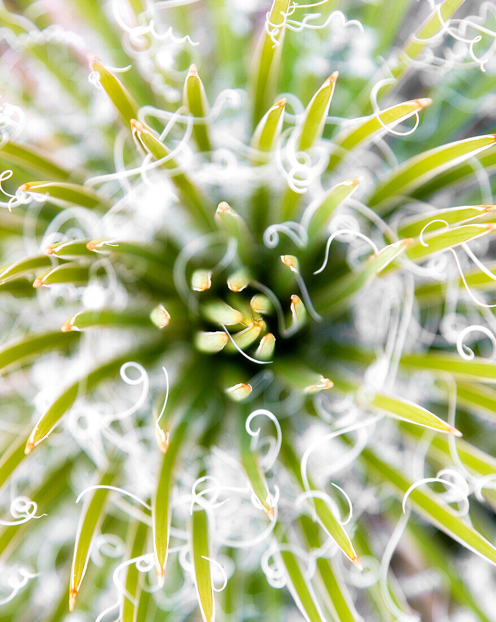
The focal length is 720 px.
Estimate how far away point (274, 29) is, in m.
0.28
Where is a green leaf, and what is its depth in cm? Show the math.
Position in the image: (165, 500)
Endpoints: (159, 582), (183, 419)
Span in pixels = √((183 − 159)² + (582 − 419)²) = 165 px
Physical span ≈ 6.2 cm
Depth = focal length × physical span / span in pixels = 720 × 6.2 / 165 = 27.1 cm
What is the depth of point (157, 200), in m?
0.33
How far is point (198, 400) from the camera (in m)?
0.32
